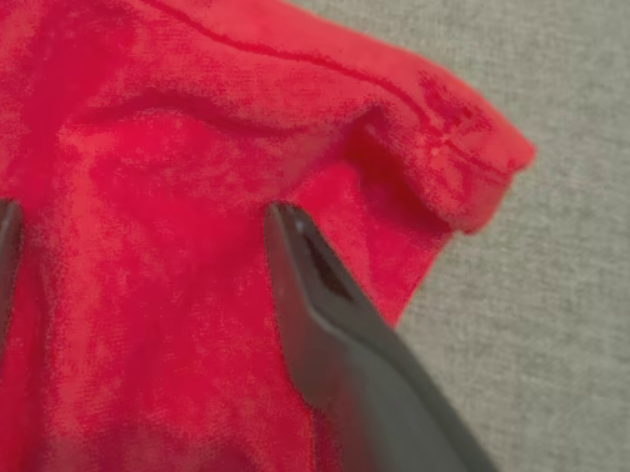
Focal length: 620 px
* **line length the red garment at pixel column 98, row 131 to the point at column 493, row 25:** 11.6 cm
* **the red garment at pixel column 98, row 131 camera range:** 9.8 cm
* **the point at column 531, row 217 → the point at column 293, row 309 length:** 7.8 cm
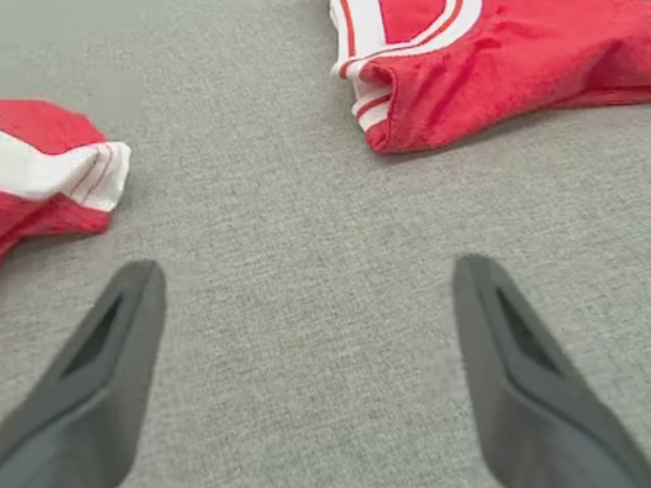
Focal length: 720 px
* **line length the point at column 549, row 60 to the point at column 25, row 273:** 22.3 cm
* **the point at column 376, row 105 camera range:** 30.2 cm
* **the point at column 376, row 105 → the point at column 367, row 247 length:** 7.4 cm
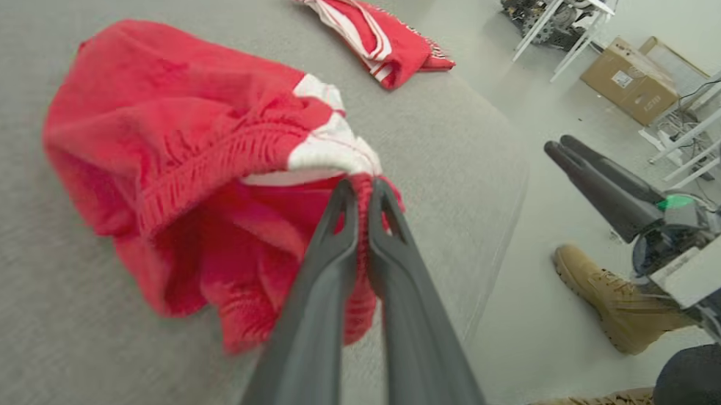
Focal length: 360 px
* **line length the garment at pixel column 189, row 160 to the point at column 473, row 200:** 31.2 cm
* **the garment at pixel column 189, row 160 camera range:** 11.3 cm
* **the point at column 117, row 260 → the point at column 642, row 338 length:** 103.9 cm
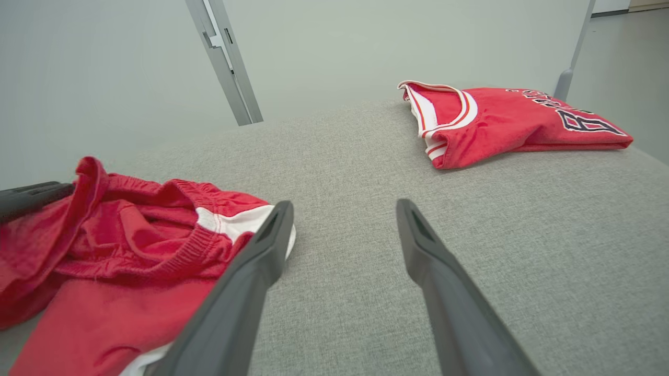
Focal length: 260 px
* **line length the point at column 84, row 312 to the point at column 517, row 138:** 38.7 cm
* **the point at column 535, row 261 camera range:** 18.0 cm
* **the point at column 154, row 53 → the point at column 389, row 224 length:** 73.7 cm
